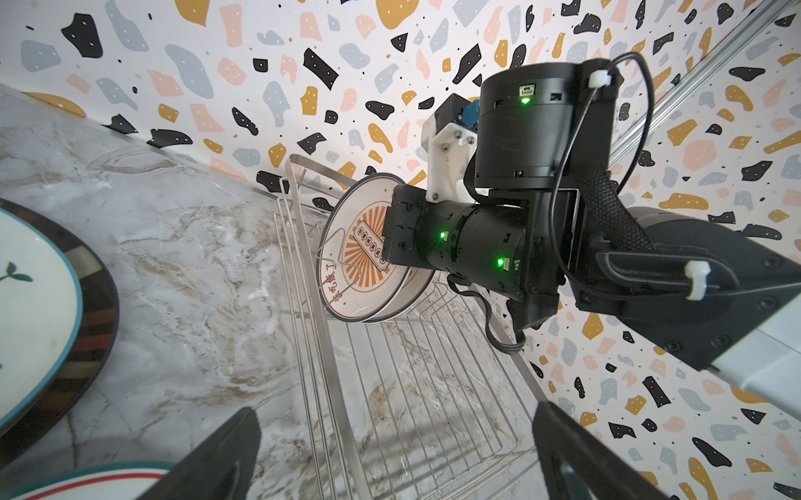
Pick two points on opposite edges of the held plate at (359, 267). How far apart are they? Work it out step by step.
Real span ≈ 17.2 cm
Edge pixels: (356, 182), (364, 320)
Span in pixels = sqrt((364 - 356)^2 + (320 - 182)^2) = 138 px
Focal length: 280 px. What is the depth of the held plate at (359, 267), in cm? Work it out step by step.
Distance from the camera = focal length * real span / span in pixels = 280 * 17.2 / 138 = 34.9 cm
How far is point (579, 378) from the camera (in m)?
0.655
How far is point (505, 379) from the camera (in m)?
0.554
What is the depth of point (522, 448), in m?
0.445
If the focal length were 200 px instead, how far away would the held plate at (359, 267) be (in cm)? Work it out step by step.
Distance from the camera = focal length * real span / span in pixels = 200 * 17.2 / 138 = 24.9 cm
